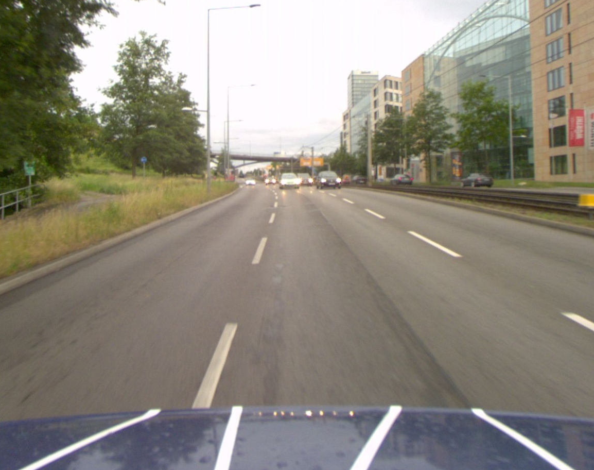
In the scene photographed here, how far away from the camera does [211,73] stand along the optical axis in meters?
26.6

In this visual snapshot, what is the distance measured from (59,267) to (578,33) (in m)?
62.6

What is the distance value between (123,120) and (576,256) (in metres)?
37.8

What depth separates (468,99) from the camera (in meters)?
54.3

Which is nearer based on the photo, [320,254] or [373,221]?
[320,254]

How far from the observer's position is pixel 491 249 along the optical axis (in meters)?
9.32

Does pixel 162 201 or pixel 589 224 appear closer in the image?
pixel 589 224

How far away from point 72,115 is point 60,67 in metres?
14.2

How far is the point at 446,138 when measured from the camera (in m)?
73.1

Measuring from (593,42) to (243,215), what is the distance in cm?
5233

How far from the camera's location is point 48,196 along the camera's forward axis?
2019 cm

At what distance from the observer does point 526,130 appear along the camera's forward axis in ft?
177

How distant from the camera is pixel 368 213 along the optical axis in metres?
16.1

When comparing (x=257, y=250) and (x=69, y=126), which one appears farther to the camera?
(x=69, y=126)

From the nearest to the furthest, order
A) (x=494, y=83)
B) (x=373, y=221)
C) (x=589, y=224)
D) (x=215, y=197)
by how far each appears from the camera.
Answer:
1. (x=589, y=224)
2. (x=373, y=221)
3. (x=215, y=197)
4. (x=494, y=83)

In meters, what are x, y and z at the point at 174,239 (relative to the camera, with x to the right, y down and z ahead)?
(-3.06, 0.11, 11.25)

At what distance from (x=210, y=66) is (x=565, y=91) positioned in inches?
1874

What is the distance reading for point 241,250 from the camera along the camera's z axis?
9686mm

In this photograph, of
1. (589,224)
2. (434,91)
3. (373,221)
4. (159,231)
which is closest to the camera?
(589,224)

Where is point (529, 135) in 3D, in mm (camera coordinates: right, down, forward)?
(24696, -10997, 53509)

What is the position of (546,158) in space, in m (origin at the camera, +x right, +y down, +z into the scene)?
(30.26, -9.75, 61.93)

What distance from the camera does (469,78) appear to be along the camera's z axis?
178 ft

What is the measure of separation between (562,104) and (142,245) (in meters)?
60.9
